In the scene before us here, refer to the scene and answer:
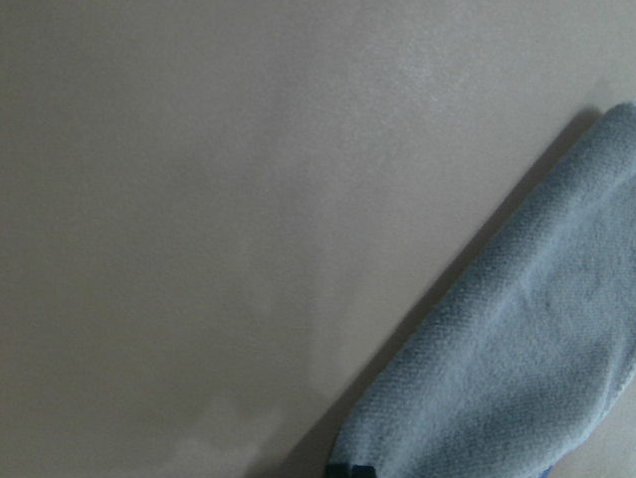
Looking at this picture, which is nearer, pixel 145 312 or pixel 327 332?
pixel 145 312

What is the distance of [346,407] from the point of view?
0.17 meters

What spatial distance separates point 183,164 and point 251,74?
0.03 meters

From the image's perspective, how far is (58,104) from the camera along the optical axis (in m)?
0.11

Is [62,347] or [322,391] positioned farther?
[322,391]

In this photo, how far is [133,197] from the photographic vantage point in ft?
0.41

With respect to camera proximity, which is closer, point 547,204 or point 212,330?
point 212,330

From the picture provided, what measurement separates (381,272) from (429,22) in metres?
0.09

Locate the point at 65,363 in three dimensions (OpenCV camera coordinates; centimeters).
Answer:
(-6.7, 3.3, 12.4)

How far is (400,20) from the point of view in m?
0.16

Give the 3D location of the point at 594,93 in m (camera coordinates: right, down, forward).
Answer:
(0.127, -0.067, 0.214)

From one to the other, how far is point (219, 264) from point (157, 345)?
1.16 inches

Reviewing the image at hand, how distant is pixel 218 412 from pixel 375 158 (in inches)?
3.88

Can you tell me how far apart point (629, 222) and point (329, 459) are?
18.4 centimetres

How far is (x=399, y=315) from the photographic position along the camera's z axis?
178mm

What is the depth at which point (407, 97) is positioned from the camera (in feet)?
0.54

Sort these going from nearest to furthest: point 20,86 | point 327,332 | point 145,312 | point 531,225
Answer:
point 20,86
point 145,312
point 327,332
point 531,225

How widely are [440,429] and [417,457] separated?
14 millimetres

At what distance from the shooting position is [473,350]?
189 millimetres

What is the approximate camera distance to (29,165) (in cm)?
11.3

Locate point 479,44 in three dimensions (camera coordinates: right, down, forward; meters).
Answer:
(0.061, -0.073, 0.176)

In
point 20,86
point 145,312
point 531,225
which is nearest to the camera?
point 20,86

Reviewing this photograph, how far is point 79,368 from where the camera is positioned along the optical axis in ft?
0.41
